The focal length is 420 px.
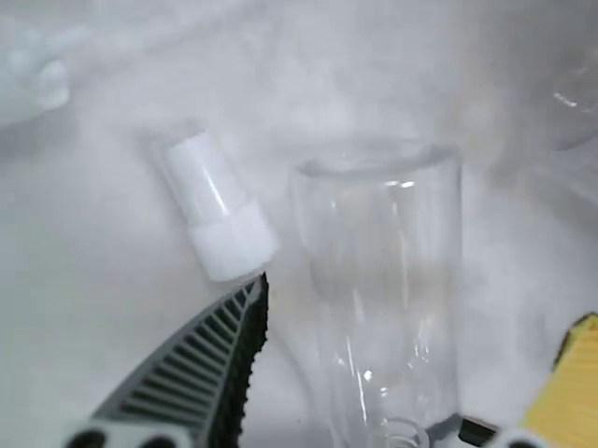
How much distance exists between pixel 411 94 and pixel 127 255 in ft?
0.354

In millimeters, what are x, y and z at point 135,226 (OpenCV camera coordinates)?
(-56, 0, 144)

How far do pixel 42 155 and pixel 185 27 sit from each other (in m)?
0.062

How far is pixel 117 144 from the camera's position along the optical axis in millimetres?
134

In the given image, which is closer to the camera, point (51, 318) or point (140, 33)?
point (140, 33)

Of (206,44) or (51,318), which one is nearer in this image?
(206,44)

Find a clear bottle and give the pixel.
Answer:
[383, 280]

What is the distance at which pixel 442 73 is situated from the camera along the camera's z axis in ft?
0.408

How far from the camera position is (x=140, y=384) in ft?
0.287

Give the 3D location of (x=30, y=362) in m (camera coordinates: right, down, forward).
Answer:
(-0.103, 0.052, 0.161)

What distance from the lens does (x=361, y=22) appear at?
12.1 cm

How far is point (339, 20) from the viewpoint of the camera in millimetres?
121

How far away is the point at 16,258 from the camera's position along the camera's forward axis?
0.483 ft

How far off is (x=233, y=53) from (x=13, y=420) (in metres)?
0.170

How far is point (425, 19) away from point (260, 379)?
136 mm

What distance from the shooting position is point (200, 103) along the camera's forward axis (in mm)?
130

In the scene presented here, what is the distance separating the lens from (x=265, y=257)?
0.145 m
